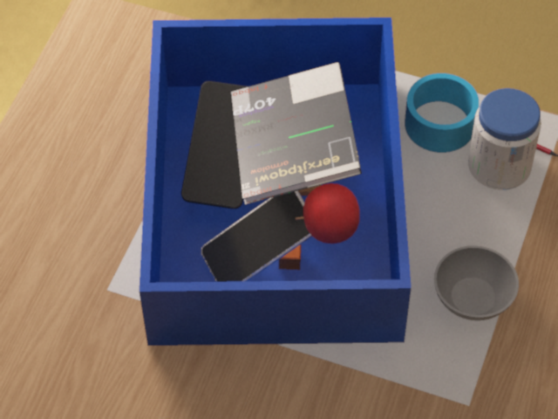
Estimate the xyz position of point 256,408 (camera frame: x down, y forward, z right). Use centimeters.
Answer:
(22.6, 168.2, -2.5)

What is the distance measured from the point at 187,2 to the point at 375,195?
155.3cm

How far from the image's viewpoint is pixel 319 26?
185.7cm

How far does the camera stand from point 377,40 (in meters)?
1.880

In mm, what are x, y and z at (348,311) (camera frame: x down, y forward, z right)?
(115, 1670, 78)

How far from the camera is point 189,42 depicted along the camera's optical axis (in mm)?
1878

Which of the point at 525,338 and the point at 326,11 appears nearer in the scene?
the point at 525,338

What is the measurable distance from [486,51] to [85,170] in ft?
5.026

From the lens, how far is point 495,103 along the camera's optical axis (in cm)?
178.9

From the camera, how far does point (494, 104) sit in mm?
1788

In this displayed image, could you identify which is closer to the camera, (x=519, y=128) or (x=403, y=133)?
(x=519, y=128)

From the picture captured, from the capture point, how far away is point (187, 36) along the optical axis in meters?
1.869

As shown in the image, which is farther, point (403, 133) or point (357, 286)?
point (403, 133)

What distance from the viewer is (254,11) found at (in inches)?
129.17

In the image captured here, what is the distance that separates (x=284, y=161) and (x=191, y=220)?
0.176 meters

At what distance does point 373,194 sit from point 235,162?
178mm

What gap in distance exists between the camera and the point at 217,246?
5.821 feet
